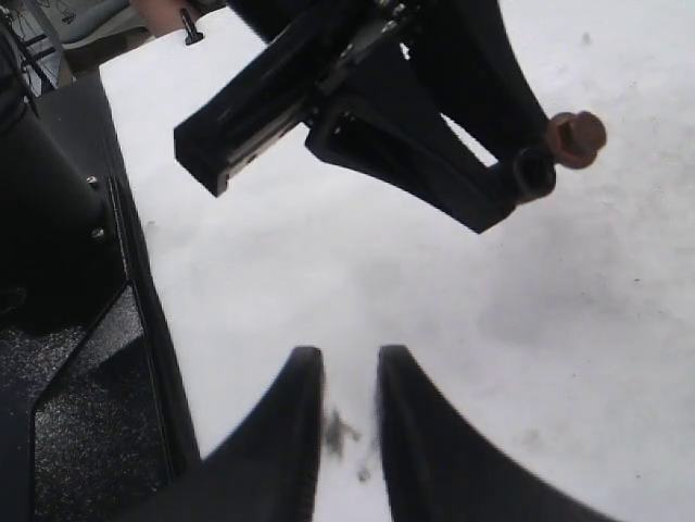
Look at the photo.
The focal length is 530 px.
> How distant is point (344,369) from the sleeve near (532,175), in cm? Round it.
13 cm
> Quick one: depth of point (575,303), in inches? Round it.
10 in
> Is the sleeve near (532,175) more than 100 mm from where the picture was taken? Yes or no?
yes
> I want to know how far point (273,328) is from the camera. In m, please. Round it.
0.28 m
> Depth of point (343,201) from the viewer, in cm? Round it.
34 cm
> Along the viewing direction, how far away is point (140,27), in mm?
1124 mm
